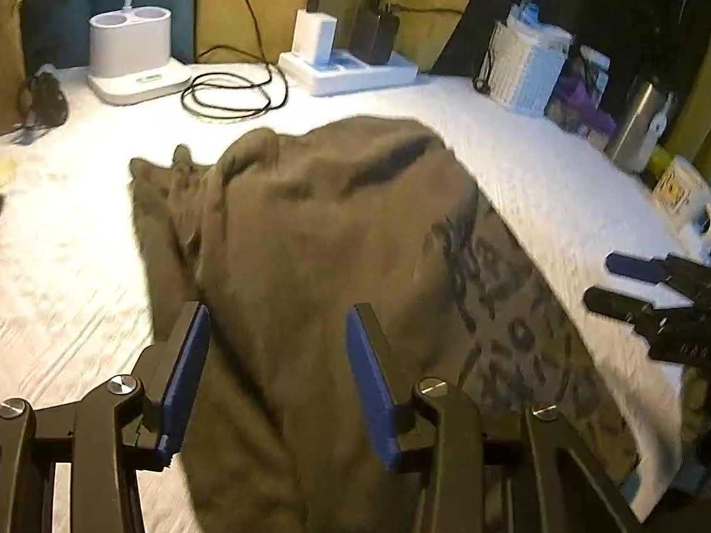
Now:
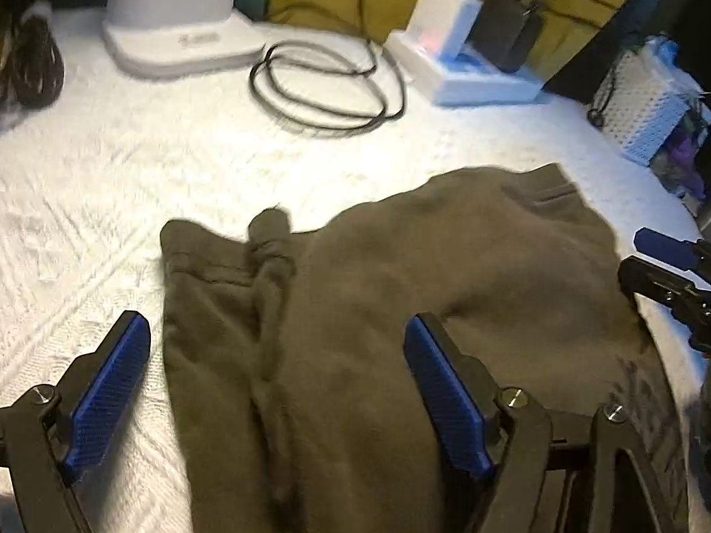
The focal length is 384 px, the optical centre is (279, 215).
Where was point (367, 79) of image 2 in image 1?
[260, 88]
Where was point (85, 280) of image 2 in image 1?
[93, 195]
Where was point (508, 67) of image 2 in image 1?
[376, 60]
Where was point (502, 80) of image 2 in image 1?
[373, 70]
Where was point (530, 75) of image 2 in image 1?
[406, 63]
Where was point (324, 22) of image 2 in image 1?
[234, 57]
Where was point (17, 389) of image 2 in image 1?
[56, 242]
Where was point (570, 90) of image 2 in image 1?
[453, 69]
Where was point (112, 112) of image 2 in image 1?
[101, 124]
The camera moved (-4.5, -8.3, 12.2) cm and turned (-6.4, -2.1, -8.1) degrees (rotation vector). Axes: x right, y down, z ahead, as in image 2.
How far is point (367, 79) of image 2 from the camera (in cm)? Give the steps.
Same point in image 1: (260, 88)
Lens distortion: too large to triangulate
Estimated depth ≈ 26.3 cm
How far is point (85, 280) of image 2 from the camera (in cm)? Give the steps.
Same point in image 1: (93, 195)
Lens distortion: too large to triangulate
Estimated depth ≈ 12.6 cm
